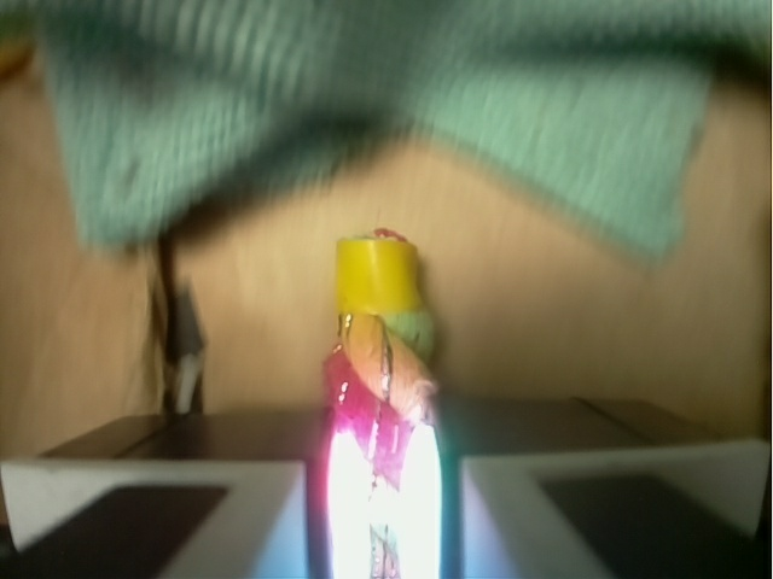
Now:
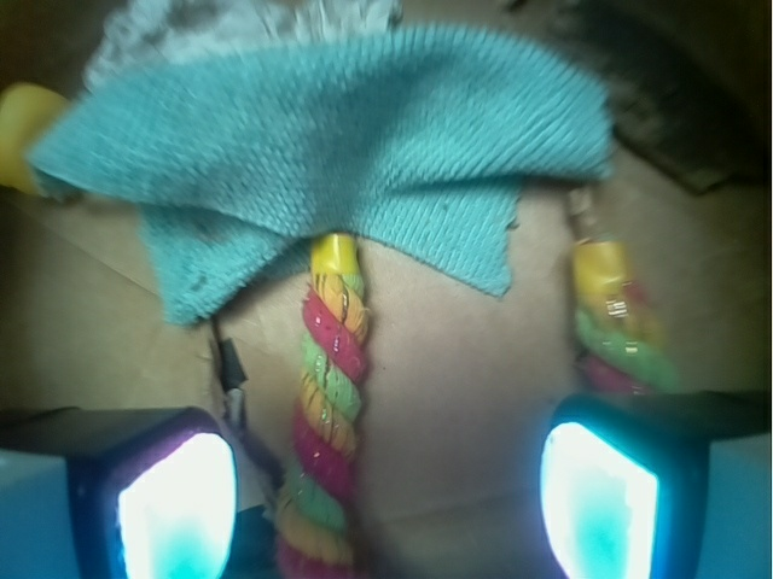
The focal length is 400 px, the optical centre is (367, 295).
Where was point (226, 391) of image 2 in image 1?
[172, 359]
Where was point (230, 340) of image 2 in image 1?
[186, 283]
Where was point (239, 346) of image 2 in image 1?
[200, 293]
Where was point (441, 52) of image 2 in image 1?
out of view
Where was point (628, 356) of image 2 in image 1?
out of view
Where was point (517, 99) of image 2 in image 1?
out of view
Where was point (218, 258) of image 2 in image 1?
[159, 133]
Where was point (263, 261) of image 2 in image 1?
[240, 138]
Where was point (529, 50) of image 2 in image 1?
out of view
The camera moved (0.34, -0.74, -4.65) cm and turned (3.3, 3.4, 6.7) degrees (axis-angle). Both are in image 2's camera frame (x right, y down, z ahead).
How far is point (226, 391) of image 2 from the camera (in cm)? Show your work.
In image 1: (172, 359)
Lens distortion: small
With the camera's turn undone = (172, 359) rotated by (-3.3, -3.4, -6.7) degrees = (150, 410)
Disparity in x = 150 − 226 = -76 px
Pixels from centre = 150 − 367 = -217 px
Depth = (focal length × move right − pixels from centre × move ahead) / disparity = (400 × 0.34 − (-217) × (-4.65)) / (-76) = (136 − 1009.05) / (-76) = -873.05 / (-76) = 11.5 cm
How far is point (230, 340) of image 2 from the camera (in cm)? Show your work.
In image 1: (186, 283)
Lens distortion: small
With the camera's turn undone = (186, 283) rotated by (-3.3, -3.4, -6.7) degrees = (158, 329)
Disparity in x = 158 − 230 = -72 px
Pixels from centre = 158 − 367 = -209 px
Depth = (focal length × move right − pixels from centre × move ahead) / disparity = (400 × 0.34 − (-209) × (-4.65)) / (-72) = (136 − 971.85) / (-72) = -835.85 / (-72) = 11.6 cm
